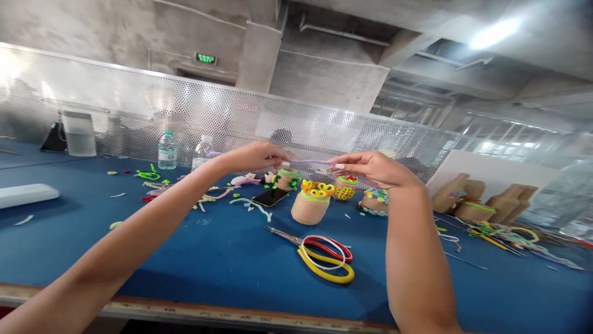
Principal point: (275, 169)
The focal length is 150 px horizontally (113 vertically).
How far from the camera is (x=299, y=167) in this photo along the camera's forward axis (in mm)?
775

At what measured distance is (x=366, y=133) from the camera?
2.270 ft

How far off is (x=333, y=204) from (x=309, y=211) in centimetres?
27.3

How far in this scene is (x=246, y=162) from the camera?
0.734 feet

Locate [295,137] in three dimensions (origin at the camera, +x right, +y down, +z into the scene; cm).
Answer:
(9.4, -20.1, 69.6)

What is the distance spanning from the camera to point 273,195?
67.1 centimetres

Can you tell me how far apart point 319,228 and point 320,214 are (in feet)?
0.187

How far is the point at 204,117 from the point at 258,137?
27.0cm

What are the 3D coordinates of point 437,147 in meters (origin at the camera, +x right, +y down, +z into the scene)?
(0.790, -0.143, 0.715)

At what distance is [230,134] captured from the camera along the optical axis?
68.8 centimetres

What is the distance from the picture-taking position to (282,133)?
689mm

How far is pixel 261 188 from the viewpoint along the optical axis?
61.4 centimetres

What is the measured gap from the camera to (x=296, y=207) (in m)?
0.417

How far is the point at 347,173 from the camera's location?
0.954ft

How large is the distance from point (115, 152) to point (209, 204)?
66.3cm

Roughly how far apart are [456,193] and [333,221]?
2.350 feet

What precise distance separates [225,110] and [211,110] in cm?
6.4

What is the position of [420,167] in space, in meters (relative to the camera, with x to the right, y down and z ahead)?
(0.755, -0.016, 0.765)
